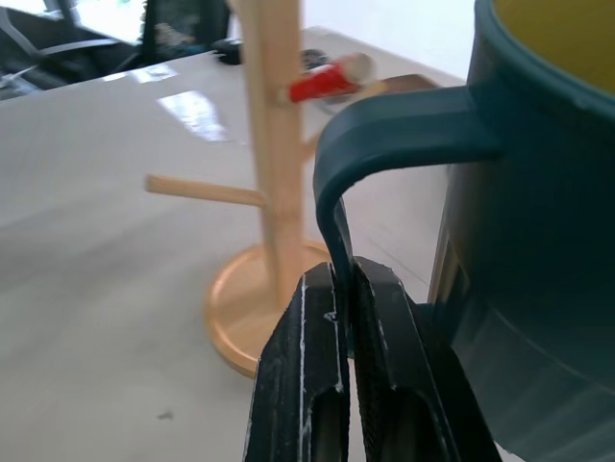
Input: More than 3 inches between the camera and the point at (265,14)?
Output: Yes.
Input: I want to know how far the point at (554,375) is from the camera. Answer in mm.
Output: The point at (554,375) sits about 78 millimeters away.
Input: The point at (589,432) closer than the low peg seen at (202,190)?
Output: Yes.
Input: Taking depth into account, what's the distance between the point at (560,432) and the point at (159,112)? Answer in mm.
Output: I'd say 570 millimeters.
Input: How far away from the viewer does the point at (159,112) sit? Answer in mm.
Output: The point at (159,112) sits about 542 millimeters away.
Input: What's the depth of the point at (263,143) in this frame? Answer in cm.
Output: I'd say 19.7 centimeters.
